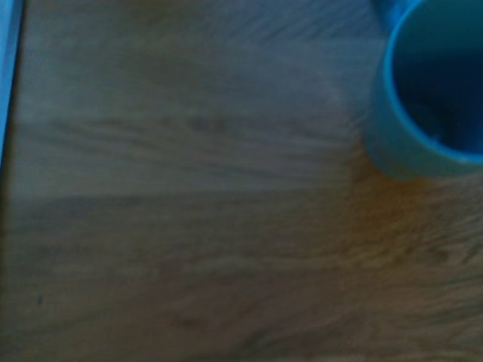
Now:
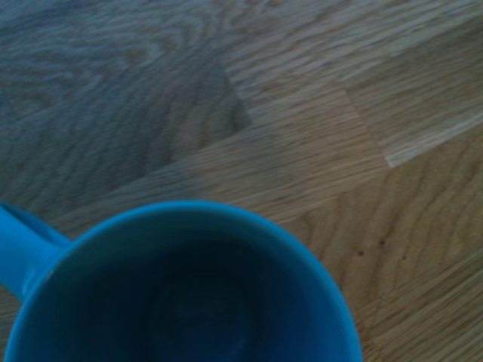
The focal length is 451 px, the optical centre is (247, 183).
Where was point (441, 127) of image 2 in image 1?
out of view
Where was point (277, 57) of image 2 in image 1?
out of view
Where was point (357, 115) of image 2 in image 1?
out of view
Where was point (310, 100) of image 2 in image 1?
out of view
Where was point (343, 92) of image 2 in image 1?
out of view
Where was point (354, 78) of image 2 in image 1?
out of view
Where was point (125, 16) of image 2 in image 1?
out of view
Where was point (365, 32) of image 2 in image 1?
out of view
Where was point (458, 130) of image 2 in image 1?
out of view
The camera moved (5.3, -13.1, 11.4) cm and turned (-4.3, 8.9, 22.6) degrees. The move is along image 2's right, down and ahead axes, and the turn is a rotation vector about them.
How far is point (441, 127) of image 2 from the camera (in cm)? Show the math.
Match in image 1: out of view, so can't triangulate
Depth ≈ 21.7 cm
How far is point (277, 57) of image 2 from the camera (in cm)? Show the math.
Match in image 1: out of view, so can't triangulate
Depth ≈ 21.8 cm
